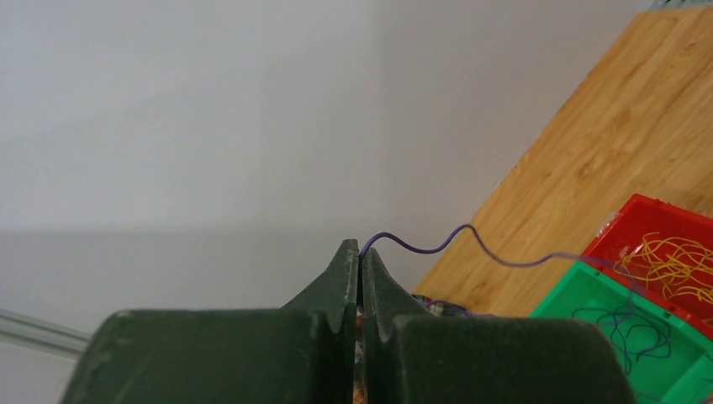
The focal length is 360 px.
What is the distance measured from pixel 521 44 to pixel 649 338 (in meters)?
0.54

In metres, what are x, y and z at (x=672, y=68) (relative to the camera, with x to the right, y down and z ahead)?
(0.547, -0.242, 0.635)

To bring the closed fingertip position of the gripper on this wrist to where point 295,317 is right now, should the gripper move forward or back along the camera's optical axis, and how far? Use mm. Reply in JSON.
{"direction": "back", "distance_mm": 114}

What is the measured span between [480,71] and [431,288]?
0.46 m

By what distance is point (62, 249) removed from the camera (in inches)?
21.91

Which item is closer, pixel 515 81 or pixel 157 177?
pixel 157 177

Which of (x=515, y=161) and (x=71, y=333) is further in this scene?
(x=515, y=161)

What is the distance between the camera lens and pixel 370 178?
2.264ft

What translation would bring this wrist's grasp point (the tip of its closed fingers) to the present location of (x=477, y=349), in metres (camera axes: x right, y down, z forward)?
(0.011, -0.006, -0.117)

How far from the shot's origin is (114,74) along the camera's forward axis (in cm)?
49.5

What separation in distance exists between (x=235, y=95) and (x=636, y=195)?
0.60 meters

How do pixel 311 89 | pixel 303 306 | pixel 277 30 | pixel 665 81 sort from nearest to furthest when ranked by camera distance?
1. pixel 303 306
2. pixel 277 30
3. pixel 311 89
4. pixel 665 81

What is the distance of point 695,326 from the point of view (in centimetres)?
39.0

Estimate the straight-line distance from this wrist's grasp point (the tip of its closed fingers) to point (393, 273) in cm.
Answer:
66.2

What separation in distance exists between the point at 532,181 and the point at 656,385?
40.1cm

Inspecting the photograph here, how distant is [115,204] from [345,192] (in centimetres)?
37.5

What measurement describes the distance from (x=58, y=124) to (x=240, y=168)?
0.25 m

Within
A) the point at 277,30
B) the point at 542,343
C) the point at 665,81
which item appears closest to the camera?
the point at 542,343

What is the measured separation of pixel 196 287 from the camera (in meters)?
0.66

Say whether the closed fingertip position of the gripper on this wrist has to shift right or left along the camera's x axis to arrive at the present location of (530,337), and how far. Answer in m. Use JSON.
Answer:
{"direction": "right", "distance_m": 0.016}

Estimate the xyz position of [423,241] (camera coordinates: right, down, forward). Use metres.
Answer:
(0.131, 0.077, 0.791)

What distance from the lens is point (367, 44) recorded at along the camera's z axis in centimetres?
59.6

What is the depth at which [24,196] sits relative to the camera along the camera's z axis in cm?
51.4

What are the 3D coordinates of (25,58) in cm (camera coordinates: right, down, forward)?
(-42.9, -18.7, 45.8)

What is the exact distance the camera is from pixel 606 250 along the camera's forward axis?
51.0 cm

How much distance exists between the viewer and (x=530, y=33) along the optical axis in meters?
0.69

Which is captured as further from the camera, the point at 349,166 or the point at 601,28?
the point at 601,28
